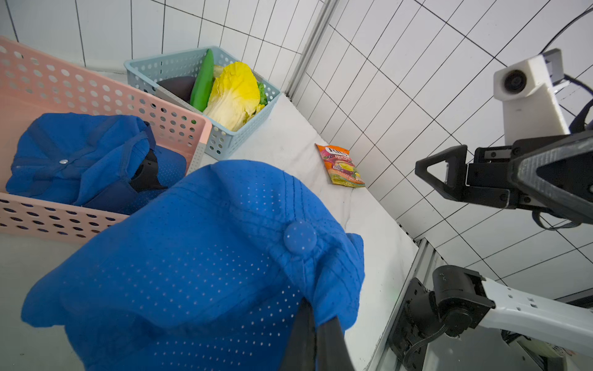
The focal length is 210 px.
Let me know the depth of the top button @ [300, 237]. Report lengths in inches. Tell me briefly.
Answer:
Close to 3.6 inches.
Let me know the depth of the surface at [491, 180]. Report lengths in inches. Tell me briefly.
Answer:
Close to 9.1 inches.
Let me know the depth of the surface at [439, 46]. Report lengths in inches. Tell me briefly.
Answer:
Close to 21.0 inches.
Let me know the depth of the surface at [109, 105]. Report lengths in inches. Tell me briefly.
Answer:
Close to 12.5 inches.
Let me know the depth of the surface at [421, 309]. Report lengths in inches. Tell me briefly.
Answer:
Close to 15.6 inches.
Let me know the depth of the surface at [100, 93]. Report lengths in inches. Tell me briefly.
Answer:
Close to 12.1 inches.
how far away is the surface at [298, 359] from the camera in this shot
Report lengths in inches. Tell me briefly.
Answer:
Roughly 2.3 inches from the viewpoint.
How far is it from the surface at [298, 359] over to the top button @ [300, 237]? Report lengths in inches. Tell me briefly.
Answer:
My estimate is 1.7 inches.
